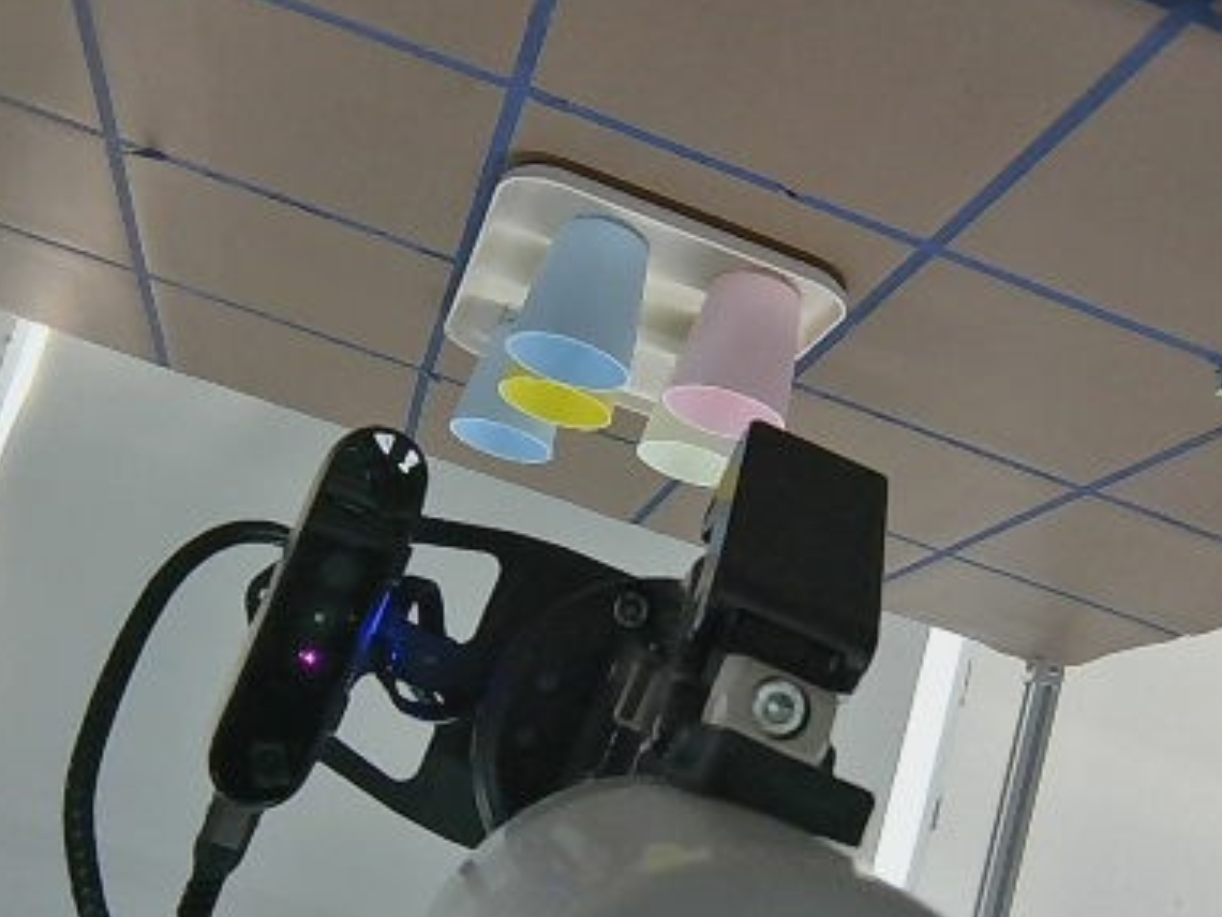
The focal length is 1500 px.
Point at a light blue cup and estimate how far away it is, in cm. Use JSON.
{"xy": [580, 320], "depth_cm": 85.9}
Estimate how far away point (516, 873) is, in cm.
16.1
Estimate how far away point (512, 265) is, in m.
0.96
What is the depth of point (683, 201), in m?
0.84
